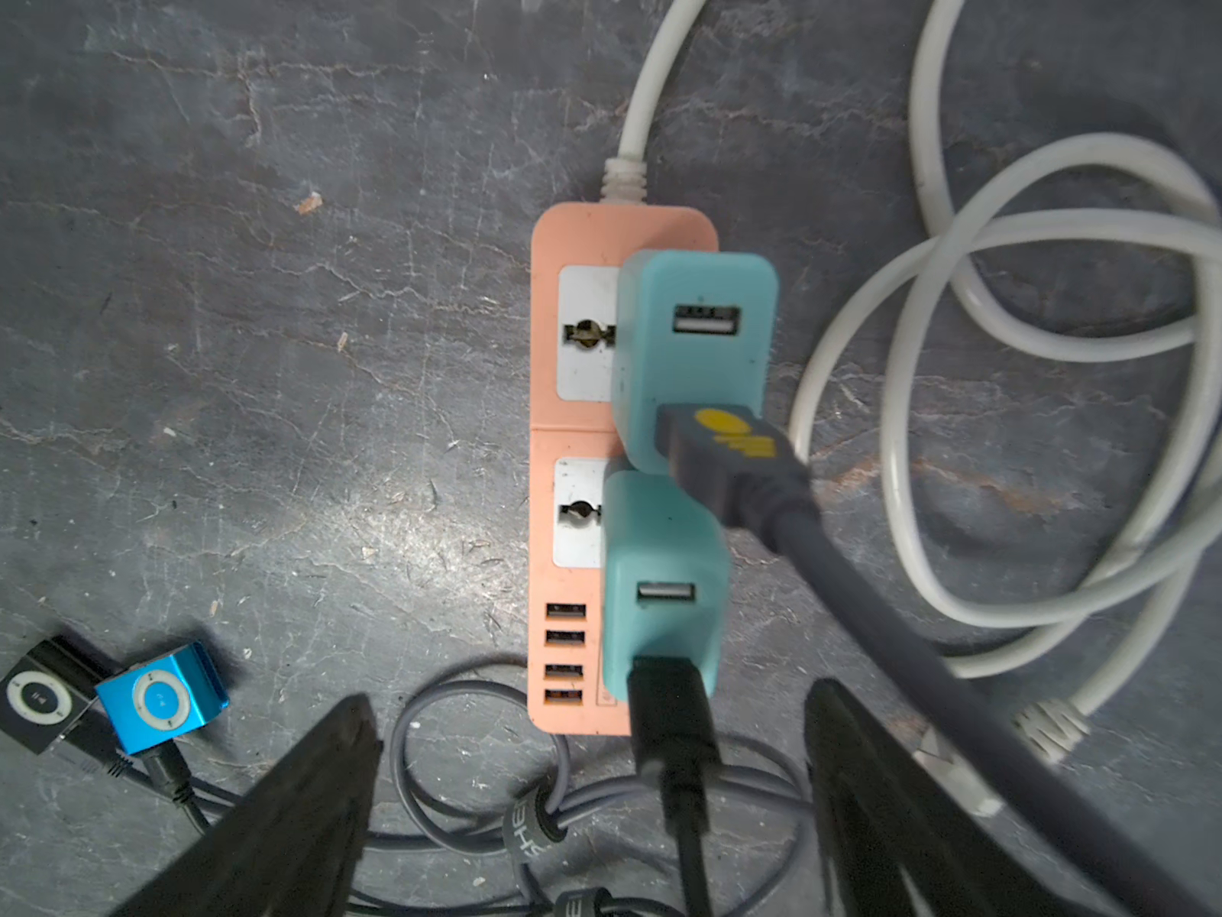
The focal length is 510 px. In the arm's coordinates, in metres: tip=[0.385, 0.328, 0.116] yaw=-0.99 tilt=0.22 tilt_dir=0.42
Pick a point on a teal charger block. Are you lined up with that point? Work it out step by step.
Teal charger block: at (666, 555)
Going straight down, the gripper lands at: (576, 565)
Gap right in the picture ≈ 0.018 m
Gap up in the picture ≈ 0.025 m
Picture right, in the arm's axes = (cos(yaw), sin(yaw)) = (cos(-0.99), sin(-0.99)) = (0.549, -0.836)
Picture up, in the arm's axes = (-sin(yaw), cos(yaw)) = (0.836, 0.549)
Move = gap right · picture right + gap up · picture up = 0.018 · (0.549, -0.836) + 0.025 · (0.836, 0.549) = (0.031, -0.001) m
New position = tip + move = (0.385, 0.328) + (0.031, -0.001) = (0.416, 0.327) m
Length of the move = √(0.031² + (-0.001)²) = 0.031 m
Lined up (within 0.02 m)? 0.031 ≥ 0.02, so no
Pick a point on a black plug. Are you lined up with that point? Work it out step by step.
Black plug: at (677, 753)
Going straight down, the gripper lands at: (576, 565)
Gap right in the picture ≈ 0.017 m
Gap up in the picture ≈ -0.002 m
Picture right, in the arm's axes = (cos(yaw), sin(yaw)) = (cos(-0.99), sin(-0.99)) = (0.549, -0.836)
Picture up, in the arm's axes = (-sin(yaw), cos(yaw)) = (0.836, 0.549)
Move = gap right · picture right + gap up · picture up = 0.017 · (0.549, -0.836) + (-0.002) · (0.836, 0.549) = (0.008, -0.015) m
New position = tip + move = (0.385, 0.328) + (0.008, -0.015) = (0.393, 0.313) m
Length of the move = √(0.008² + (-0.015)²) = 0.017 m
Lined up (within 0.02 m)? 0.017 < 0.02, so yes
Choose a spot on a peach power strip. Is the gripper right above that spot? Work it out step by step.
Peach power strip: at (585, 237)
Going straight down, the gripper lands at: (576, 565)
Gap right in the picture ≈ 0.002 m
Gap up in the picture ≈ 0.088 m
Picture right, in the arm's axes = (cos(yaw), sin(yaw)) = (cos(-0.99), sin(-0.99)) = (0.549, -0.836)
Picture up, in the arm's axes = (-sin(yaw), cos(yaw)) = (0.836, 0.549)
Move = gap right · picture right + gap up · picture up = 0.002 · (0.549, -0.836) + 0.088 · (0.836, 0.549) = (0.075, 0.047) m
New position = tip + move = (0.385, 0.328) + (0.075, 0.047) = (0.460, 0.375) m
Length of the move = √(0.075² + 0.047²) = 0.089 m
Lined up (within 0.02 m)? 0.089 ≥ 0.02, so no
